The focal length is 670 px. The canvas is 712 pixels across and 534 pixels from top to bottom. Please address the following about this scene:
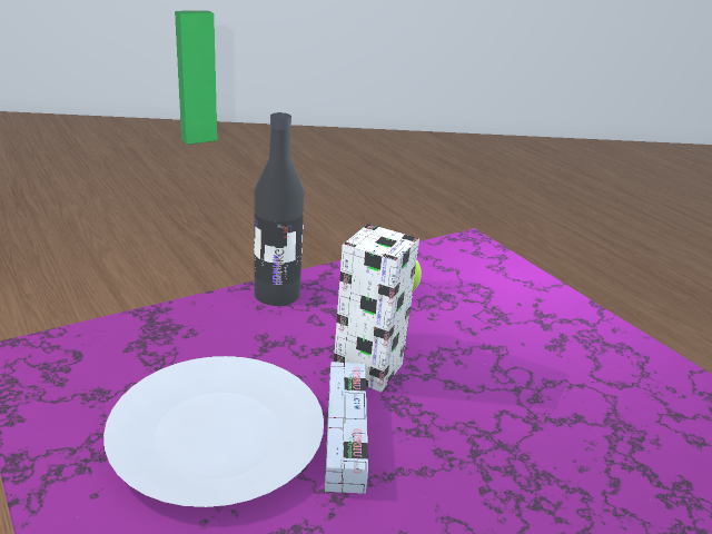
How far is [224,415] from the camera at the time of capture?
84.6 centimetres

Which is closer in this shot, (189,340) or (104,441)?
(104,441)

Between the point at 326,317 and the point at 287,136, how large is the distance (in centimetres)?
28.9

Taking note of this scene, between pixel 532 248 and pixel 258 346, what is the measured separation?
6.590 ft

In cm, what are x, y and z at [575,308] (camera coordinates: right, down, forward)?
(37.4, 7.1, 114.4)

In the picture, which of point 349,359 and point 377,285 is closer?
point 377,285

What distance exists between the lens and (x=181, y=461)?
77.5 centimetres

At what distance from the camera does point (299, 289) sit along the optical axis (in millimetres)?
1104

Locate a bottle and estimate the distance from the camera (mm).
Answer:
[278,221], 1008 mm

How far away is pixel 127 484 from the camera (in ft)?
2.444

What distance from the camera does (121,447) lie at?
769 millimetres

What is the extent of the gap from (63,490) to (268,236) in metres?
0.450

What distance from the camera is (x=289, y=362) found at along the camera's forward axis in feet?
3.141

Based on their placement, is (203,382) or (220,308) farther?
(220,308)

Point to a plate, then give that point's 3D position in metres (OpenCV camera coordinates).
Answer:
(214, 431), at (-0.173, 0.200, 0.821)

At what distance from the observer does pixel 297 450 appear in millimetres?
790

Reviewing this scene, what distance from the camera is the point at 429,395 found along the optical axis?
0.917 metres

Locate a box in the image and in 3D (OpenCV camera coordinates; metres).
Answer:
(347, 429), at (-0.010, 0.192, 0.791)

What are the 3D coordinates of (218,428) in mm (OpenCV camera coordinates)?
(-169, 199, 825)

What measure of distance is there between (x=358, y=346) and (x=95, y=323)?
0.408 meters
